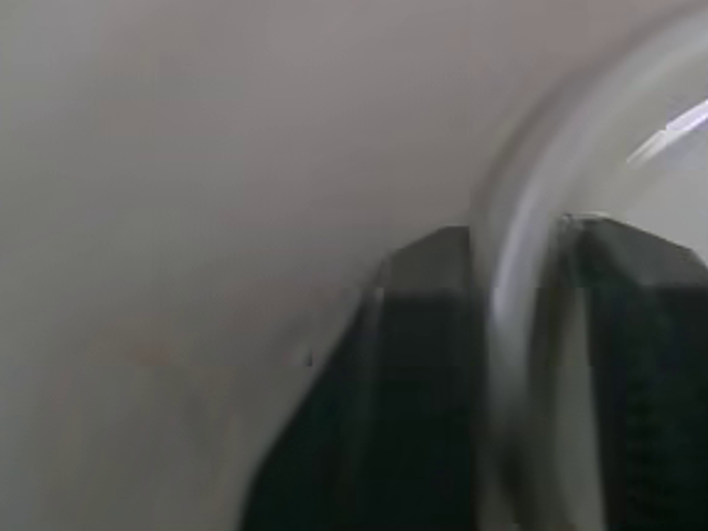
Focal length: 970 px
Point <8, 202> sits 5 inches from the camera.
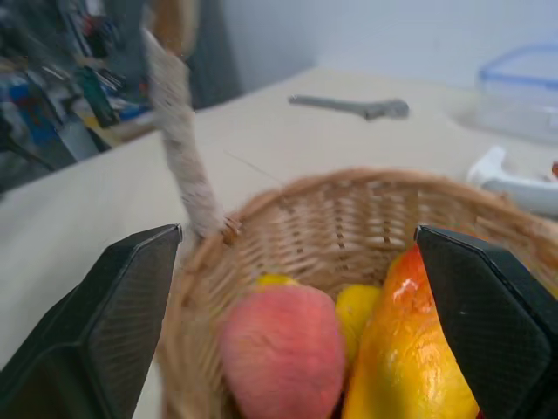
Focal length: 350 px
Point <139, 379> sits 3 inches from the camera.
